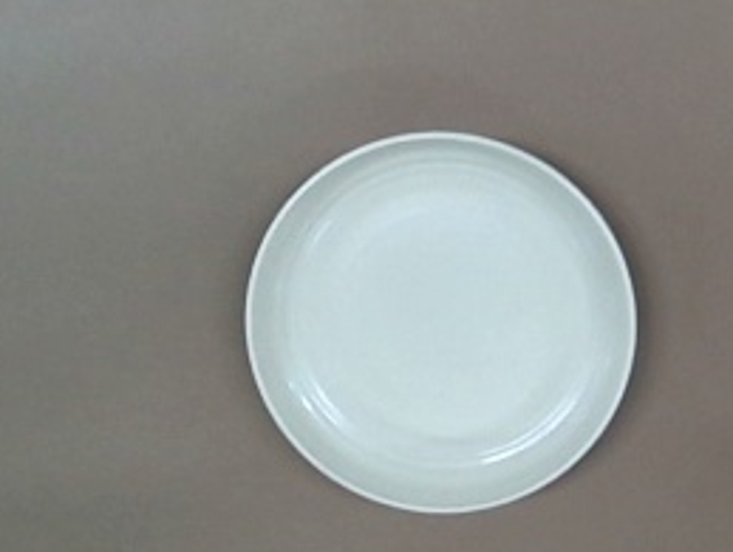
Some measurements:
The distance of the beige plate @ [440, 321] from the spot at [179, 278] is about 0.141 metres.
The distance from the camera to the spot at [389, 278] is 0.578 metres.
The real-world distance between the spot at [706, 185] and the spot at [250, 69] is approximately 0.241 metres.
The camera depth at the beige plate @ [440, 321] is 0.577 metres.
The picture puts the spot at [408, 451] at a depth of 0.591 metres.
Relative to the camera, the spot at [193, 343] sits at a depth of 0.611 metres.
